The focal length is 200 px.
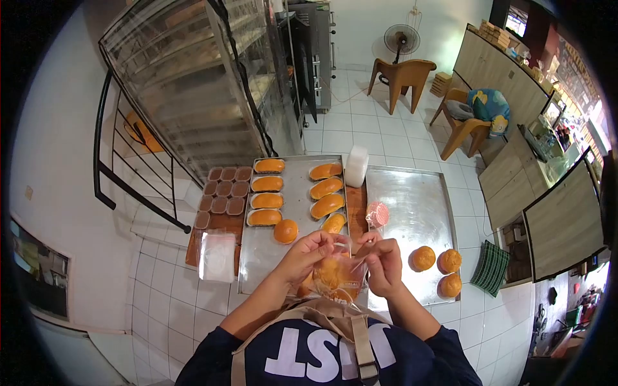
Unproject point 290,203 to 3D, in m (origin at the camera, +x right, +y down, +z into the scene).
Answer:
(-0.094, 0.011, 0.795)

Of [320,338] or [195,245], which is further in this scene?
[195,245]

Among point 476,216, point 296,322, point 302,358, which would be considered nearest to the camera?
point 302,358

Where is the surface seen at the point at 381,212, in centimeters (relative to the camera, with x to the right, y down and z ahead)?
(24.7, 4.3, 69.2)

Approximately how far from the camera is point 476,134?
1542mm

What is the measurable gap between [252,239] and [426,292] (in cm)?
95.1

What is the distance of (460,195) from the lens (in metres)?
1.538

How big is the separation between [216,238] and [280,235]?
0.288 m

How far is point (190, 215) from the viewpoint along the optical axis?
1276 millimetres

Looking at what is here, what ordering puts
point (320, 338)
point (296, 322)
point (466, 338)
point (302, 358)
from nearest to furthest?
point (302, 358), point (320, 338), point (296, 322), point (466, 338)

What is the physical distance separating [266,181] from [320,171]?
23.1cm

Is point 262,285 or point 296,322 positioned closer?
point 296,322

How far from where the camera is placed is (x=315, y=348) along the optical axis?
0.220 m

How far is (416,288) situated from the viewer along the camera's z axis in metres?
0.973

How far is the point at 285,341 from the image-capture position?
0.735 feet

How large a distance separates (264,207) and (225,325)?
51.4cm

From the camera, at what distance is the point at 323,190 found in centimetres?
77.7

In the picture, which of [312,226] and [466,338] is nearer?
[312,226]

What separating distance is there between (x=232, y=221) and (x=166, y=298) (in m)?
1.319

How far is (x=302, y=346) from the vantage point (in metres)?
0.220

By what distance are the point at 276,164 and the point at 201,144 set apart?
0.452 metres

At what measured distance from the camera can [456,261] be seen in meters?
0.584

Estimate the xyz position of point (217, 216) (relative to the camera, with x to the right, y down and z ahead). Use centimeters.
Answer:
(-40.5, 6.9, 76.5)
